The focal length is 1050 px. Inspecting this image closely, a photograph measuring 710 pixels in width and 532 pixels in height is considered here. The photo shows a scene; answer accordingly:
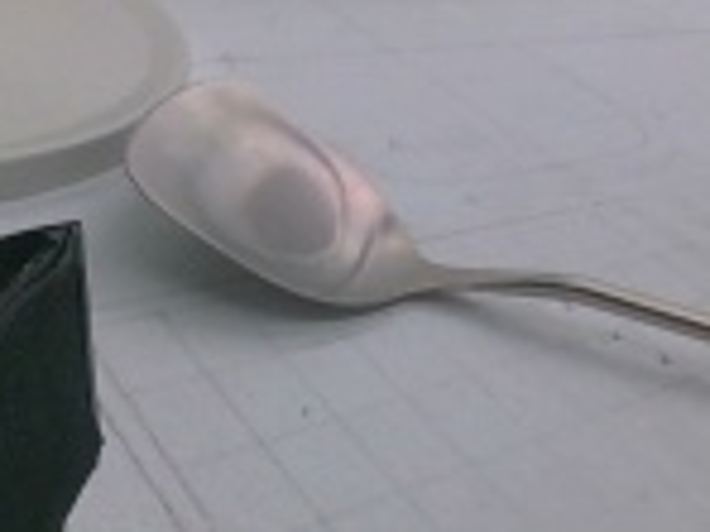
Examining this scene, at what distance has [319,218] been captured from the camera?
0.258 metres

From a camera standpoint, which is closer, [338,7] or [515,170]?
[515,170]

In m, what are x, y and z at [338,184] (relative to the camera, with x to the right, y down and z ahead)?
(-0.004, -0.021, 0.267)

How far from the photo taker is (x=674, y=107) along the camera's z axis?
1.468ft

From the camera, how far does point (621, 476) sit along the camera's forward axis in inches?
9.23

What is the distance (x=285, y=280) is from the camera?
0.259 meters

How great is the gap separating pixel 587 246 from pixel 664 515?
11.5cm

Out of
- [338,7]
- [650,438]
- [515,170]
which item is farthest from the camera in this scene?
[338,7]

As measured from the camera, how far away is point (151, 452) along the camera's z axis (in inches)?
8.33

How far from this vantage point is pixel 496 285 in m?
0.285

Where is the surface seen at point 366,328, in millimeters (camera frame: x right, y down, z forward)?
(3, 15, 263)

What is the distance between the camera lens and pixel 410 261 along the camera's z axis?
0.279m

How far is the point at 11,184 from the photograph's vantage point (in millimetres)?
278

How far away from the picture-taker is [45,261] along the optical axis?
0.298ft

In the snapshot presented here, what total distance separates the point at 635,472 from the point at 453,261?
0.285 feet

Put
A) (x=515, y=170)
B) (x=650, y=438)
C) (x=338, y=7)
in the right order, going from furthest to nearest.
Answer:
(x=338, y=7) → (x=515, y=170) → (x=650, y=438)

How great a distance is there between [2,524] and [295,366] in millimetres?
167

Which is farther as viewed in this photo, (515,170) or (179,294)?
(515,170)

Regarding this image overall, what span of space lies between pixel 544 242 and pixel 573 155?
0.073m

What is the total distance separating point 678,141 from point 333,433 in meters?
0.244

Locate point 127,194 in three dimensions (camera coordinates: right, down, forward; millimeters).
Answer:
(-64, -21, 295)

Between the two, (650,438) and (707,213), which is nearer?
(650,438)

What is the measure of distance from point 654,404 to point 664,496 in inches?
1.30
